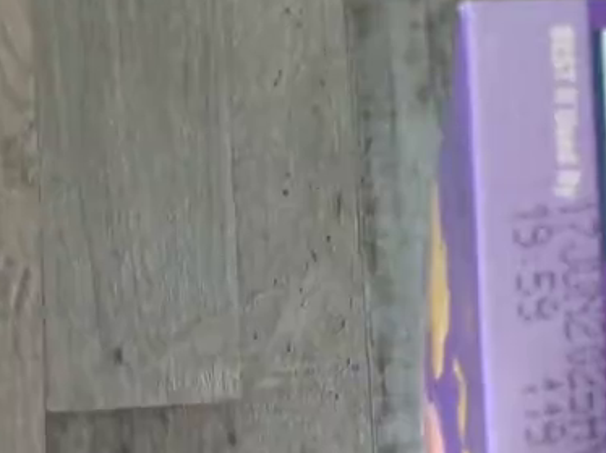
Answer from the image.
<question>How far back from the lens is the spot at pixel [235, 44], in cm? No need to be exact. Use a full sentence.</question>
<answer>The spot at pixel [235, 44] is at a depth of 46 centimetres.</answer>
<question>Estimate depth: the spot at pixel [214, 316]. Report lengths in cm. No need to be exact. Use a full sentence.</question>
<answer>The z-distance from the camera to the spot at pixel [214, 316] is 44 centimetres.</answer>
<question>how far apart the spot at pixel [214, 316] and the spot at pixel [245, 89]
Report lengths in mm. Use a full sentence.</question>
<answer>distance from the spot at pixel [214, 316] to the spot at pixel [245, 89] is roughly 105 millimetres</answer>
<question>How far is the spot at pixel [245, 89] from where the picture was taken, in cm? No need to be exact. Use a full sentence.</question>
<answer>From the viewpoint of this photo, the spot at pixel [245, 89] is 46 centimetres away.</answer>
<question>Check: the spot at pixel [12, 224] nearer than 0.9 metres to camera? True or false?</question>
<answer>true</answer>
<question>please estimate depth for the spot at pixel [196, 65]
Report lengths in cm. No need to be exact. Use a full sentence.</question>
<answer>The spot at pixel [196, 65] has a depth from the camera of 46 centimetres.</answer>
